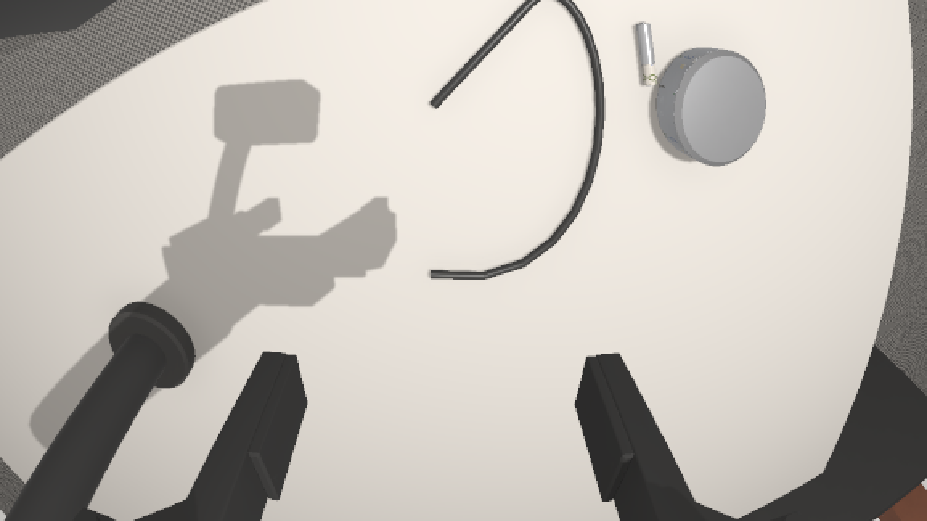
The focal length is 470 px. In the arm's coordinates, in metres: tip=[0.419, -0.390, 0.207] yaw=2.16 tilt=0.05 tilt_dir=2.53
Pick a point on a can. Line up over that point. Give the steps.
Can: pixel (712, 105)
Where the gripper would land: (426, 133)
Error right in the picture ≈ 0.194 m
Error up in the picture ≈ 0.034 m
Picture right, in the arm's axes = (cos(yaw), sin(yaw)) = (cos(2.16), sin(2.16)) = (-0.556, 0.831)
Picture up, in the arm's axes = (-sin(yaw), cos(yaw)) = (-0.831, -0.556)
Move = error right · picture right + error up · picture up = 0.194 · (-0.556, 0.831) + 0.034 · (-0.831, -0.556) = (-0.136, 0.142) m
Goal = tip + move = (0.419, -0.390) + (-0.136, 0.142) = (0.283, -0.248) m
Length of the move = √((-0.136)² + 0.142²) = 0.197 m
Lined up to begin with (within 0.02 m)? 0.197 ≥ 0.02, so no
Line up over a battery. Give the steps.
Battery: pixel (646, 53)
Where the gripper would land: (426, 133)
Error right in the picture ≈ 0.151 m
Error up in the picture ≈ 0.062 m
Picture right, in the arm's axes = (cos(yaw), sin(yaw)) = (cos(2.16), sin(2.16)) = (-0.556, 0.831)
Picture up, in the arm's axes = (-sin(yaw), cos(yaw)) = (-0.831, -0.556)
Move = error right · picture right + error up · picture up = 0.151 · (-0.556, 0.831) + 0.062 · (-0.831, -0.556) = (-0.135, 0.091) m
Goal = tip + move = (0.419, -0.390) + (-0.135, 0.091) = (0.284, -0.299) m
Length of the move = √((-0.135)² + 0.091²) = 0.163 m
Lined up to begin with (within 0.02 m)? 0.163 ≥ 0.02, so no
